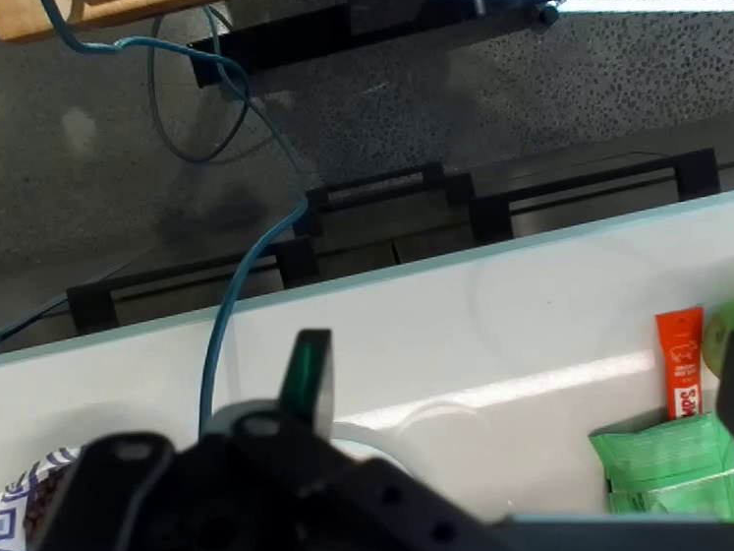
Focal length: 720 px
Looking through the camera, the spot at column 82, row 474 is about 10.5cm away.
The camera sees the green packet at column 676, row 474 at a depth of 51.6cm.
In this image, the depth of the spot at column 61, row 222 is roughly 133.7cm.
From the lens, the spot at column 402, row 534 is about 8.5cm away.
